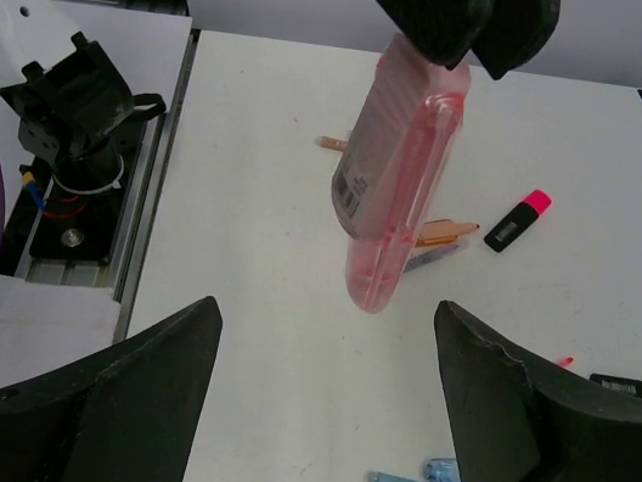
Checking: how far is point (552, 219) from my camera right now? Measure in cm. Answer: 54.9 cm
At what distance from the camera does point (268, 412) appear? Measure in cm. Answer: 39.5 cm
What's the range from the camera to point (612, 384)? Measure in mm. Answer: 428 mm
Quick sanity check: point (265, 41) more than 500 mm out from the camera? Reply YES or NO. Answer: YES
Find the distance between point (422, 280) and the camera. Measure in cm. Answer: 48.2 cm
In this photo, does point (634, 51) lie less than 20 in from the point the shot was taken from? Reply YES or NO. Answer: NO
